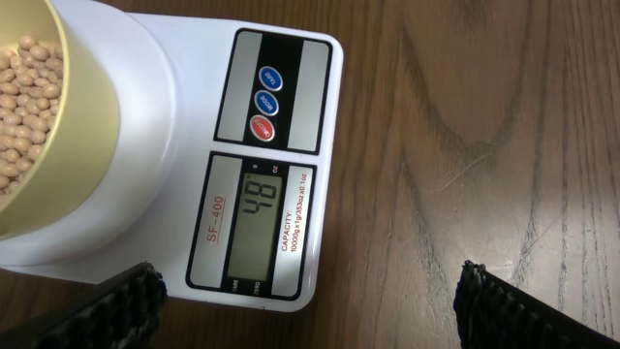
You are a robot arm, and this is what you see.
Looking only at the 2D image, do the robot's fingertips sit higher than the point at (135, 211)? Nope.
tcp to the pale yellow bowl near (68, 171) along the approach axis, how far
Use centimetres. 3.4 centimetres.
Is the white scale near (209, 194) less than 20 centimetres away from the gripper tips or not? Yep.
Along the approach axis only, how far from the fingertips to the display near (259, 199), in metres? 0.068 metres.
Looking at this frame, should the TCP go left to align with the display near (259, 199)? Yep.
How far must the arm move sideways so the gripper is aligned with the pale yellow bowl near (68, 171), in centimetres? 9.0 centimetres to the left.
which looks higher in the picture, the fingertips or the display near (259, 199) The display near (259, 199).
